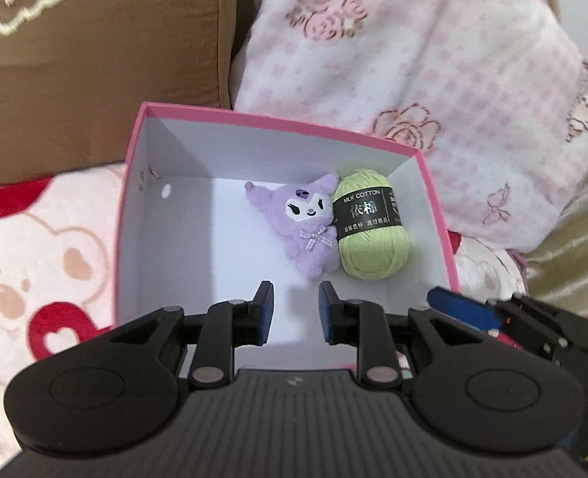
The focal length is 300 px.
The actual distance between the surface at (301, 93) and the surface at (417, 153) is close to 5.7 inches.
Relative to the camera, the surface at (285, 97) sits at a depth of 10.9 inches.
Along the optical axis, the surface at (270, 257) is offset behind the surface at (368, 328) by 8.9 inches.
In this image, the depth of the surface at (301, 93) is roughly 10.7 inches.
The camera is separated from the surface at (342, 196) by 12.3 inches.
